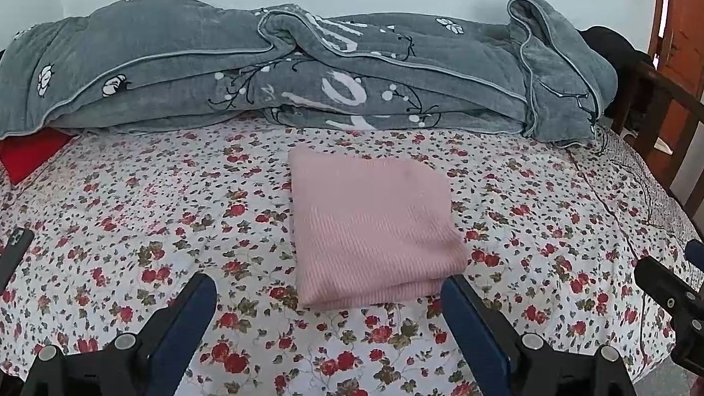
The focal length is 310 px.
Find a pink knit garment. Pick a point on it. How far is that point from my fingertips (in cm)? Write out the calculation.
Where the fingertips would meet: at (327, 274), depth ≈ 13.1 cm
Pink knit garment: at (374, 232), depth ≈ 34.2 cm
Ahead = object depth − fingertip depth = 34.2 − 13.1 = 21.1 cm
Right of the fingertips ≈ 5.1 cm
Down from the fingertips ≈ 0.8 cm
Total distance = √(ahead² + right² + down²) = √(21.1² + 5.1² + 0.8²) = 21.7 cm
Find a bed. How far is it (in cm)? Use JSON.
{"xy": [83, 207], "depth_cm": 43.7}
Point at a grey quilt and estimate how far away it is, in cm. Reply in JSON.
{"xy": [283, 71], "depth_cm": 59.2}
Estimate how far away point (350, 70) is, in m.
0.61
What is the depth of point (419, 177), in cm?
42.2
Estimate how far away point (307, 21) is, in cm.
61.2
